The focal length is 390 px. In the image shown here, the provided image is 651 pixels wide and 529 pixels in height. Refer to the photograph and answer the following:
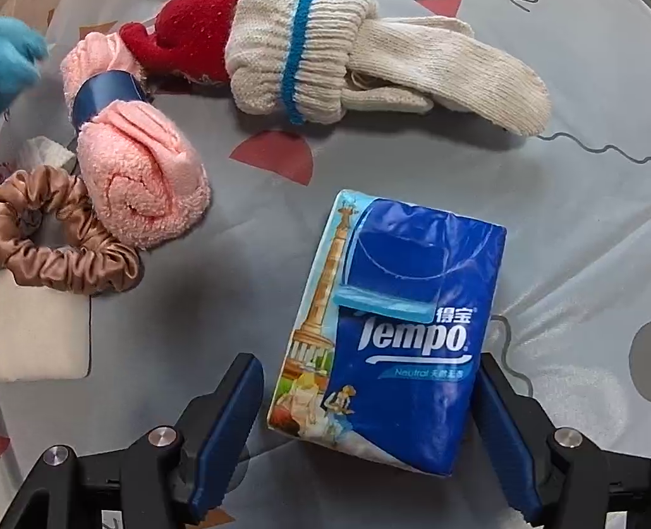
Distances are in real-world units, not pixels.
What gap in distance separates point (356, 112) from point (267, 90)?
0.041 metres

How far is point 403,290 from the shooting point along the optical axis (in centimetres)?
10.1

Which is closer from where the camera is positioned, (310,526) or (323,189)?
(310,526)

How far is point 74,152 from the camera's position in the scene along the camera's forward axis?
18.4cm

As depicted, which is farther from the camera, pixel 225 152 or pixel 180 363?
pixel 225 152

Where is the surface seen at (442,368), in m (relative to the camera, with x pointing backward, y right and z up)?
(-0.095, 0.030, -0.027)

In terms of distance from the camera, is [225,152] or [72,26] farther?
[72,26]

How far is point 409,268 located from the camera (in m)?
0.102

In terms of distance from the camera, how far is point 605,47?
0.462 feet

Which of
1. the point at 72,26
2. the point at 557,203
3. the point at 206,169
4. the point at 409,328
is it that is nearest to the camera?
the point at 409,328

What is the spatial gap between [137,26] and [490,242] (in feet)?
0.637

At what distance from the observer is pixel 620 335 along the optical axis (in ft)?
0.356

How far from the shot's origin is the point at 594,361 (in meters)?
0.109

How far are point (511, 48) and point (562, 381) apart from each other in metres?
0.150

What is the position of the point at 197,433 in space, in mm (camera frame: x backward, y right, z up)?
(-80, -30, -39)

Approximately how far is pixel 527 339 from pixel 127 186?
0.144 metres

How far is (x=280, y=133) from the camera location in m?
0.158

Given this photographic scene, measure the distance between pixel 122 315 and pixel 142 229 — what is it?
4.1cm

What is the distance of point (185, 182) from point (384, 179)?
0.073 meters

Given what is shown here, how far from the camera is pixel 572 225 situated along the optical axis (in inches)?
4.85

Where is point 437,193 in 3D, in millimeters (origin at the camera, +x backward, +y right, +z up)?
(-138, 41, 26)

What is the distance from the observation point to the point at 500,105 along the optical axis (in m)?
0.117

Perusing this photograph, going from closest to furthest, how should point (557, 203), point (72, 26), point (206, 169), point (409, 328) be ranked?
point (409, 328), point (557, 203), point (206, 169), point (72, 26)
